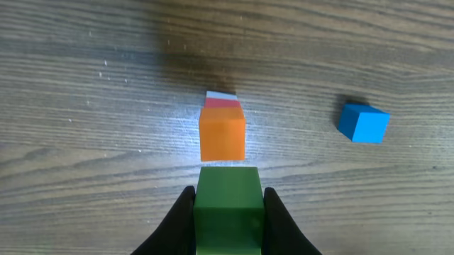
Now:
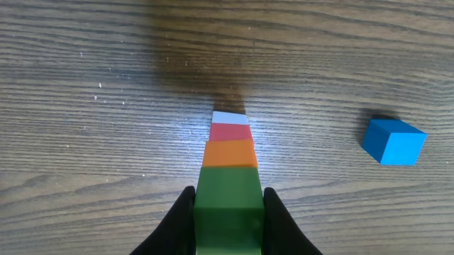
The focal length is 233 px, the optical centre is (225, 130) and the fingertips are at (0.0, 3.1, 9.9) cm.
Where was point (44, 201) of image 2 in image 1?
[42, 175]
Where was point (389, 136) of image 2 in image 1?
[358, 115]
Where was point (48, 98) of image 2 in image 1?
[56, 73]
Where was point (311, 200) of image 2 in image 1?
[294, 180]
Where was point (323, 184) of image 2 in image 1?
[304, 164]
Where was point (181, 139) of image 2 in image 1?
[176, 117]
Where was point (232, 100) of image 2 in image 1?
[224, 82]
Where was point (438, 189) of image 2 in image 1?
[404, 171]
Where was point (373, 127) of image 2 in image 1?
[346, 111]
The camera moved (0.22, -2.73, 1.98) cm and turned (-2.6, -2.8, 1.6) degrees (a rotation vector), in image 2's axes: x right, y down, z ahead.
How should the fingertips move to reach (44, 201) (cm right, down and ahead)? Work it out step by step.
In image 1: (42, 175)
Lens distortion: small
With the camera's turn undone = (42, 175) rotated by (2.6, 2.8, -1.6) degrees = (62, 167)
Parallax in y = 167 - 201 = -34 px
Pixels from centre = 167 - 130 = 37 px
Depth = (focal length × move down - pixels from centre × move ahead) / parallax = (233 × (-2.73) - 37 × 1.98) / (-34) = (-636.09 - 73.26) / (-34) = -709.35 / (-34) = 20.9 cm
Right of the camera ≈ -16.5 cm
Down from the camera ≈ 6.5 cm
Offset = (right, down, depth) - fingertips = (-16.5, 6.5, 20.9) - (0.0, 3.1, 9.9) = (-16.5, 3.4, 11.0) cm
Would the fingertips close on that exact spot? no
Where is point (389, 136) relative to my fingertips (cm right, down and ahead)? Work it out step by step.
In image 1: (358, 115)
Lens distortion: small
With the camera's turn undone = (358, 115) rotated by (2.6, 2.8, -1.6) degrees = (374, 100)
Parallax in y = 100 - 136 = -36 px
Pixels from centre = 100 - 130 = -30 px
Depth = (focal length × move down - pixels from centre × move ahead) / parallax = (233 × (-2.73) - (-30) × 1.98) / (-36) = (-636.09 - (-59.4)) / (-36) = -576.69 / (-36) = 16.0 cm
Right of the camera = (x - centre x) × depth / focal length = (389 - 225) × 16.0 / 233 = 11.3 cm
Down from the camera = (y - centre y) × depth / focal length = (136 - 130) × 16.0 / 233 = 0.4 cm
Offset = (right, down, depth) - fingertips = (11.3, 0.4, 16.0) - (0.0, 3.1, 9.9) = (11.3, -2.7, 6.1) cm
Would the fingertips close on that exact spot? no
